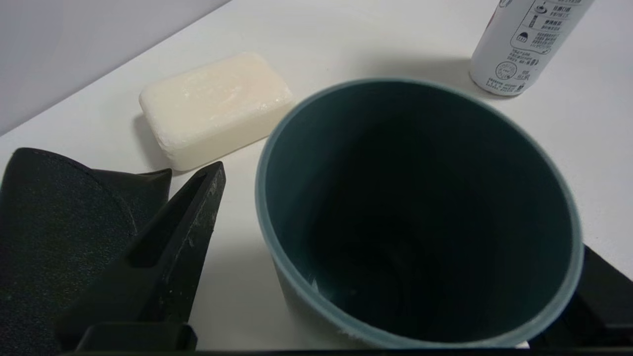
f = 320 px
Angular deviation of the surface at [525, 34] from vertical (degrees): 2
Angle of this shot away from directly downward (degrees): 35
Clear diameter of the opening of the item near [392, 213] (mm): 64
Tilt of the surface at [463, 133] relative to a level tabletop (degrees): 83
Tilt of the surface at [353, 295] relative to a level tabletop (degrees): 9
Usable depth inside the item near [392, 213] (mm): 98
